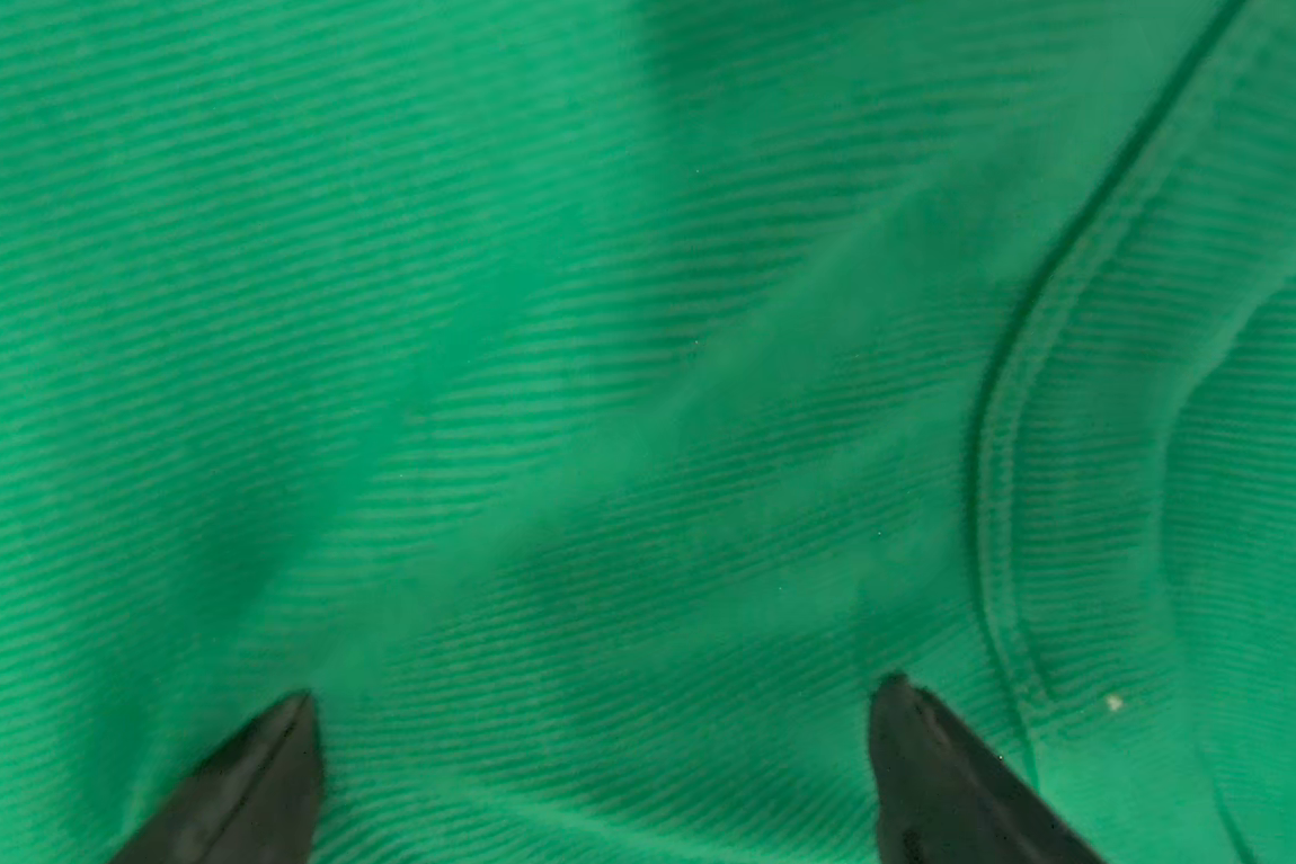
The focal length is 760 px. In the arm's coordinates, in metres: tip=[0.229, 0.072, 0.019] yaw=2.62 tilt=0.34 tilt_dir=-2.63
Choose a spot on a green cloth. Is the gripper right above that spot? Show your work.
Green cloth: pixel (506, 202)
Going straight down, the gripper lands at: (569, 749)
Gap right in the picture ≈ -0.007 m
Gap up in the picture ≈ 0.064 m
Picture right, in the arm's axes = (cos(yaw), sin(yaw)) = (cos(2.62), sin(2.62)) = (-0.867, 0.498)
Picture up, in the arm's axes = (-sin(yaw), cos(yaw)) = (-0.498, -0.867)
Move = gap right · picture right + gap up · picture up = -0.007 · (-0.867, 0.498) + 0.064 · (-0.498, -0.867) = (-0.026, -0.059) m
Goal = tip + move = (0.229, 0.072) + (-0.026, -0.059) = (0.203, 0.013) m
Distance to move = √((-0.026)² + (-0.059)²) = 0.064 m
Lined up (within 0.02 m)? 0.064 ≥ 0.02, so no
